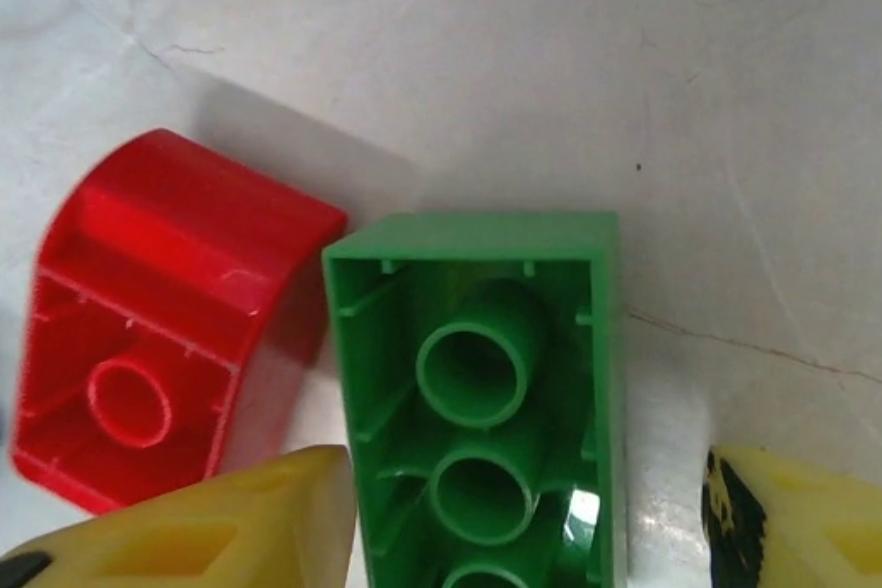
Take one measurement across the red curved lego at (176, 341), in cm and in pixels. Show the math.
Physical span ~ 3.8 cm
Edges: (33, 283), (299, 391)
Span in pixels = sqrt((299 - 33)**2 + (391 - 283)**2) = 287 px
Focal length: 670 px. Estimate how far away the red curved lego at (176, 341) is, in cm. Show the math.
Distance = focal length * physical span / span in pixels = 670 * 3.8 / 287 = 8.9 cm
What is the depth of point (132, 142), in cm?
9.3
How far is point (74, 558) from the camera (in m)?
0.06
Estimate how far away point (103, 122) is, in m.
0.11
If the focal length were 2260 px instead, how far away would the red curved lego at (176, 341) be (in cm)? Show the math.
Distance = focal length * physical span / span in pixels = 2260 * 3.8 / 287 = 29.9 cm
